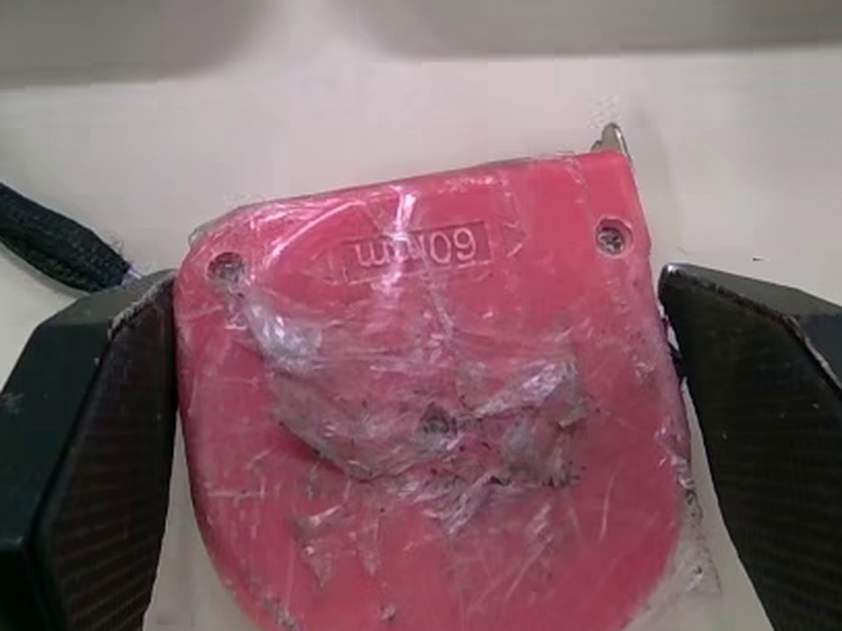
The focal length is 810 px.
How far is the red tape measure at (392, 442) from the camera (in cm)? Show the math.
Actual span ≈ 5.5 cm
Opposite edges: (191, 479), (679, 390)
Span in pixels = √((679 − 191)² + (479 − 390)²) = 496 px
Depth = focal length × actual span ÷ span in pixels = 810 × 5.5 ÷ 496 = 9.0 cm
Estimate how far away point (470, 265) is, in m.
0.092
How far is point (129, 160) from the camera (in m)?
0.109
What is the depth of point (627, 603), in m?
0.084
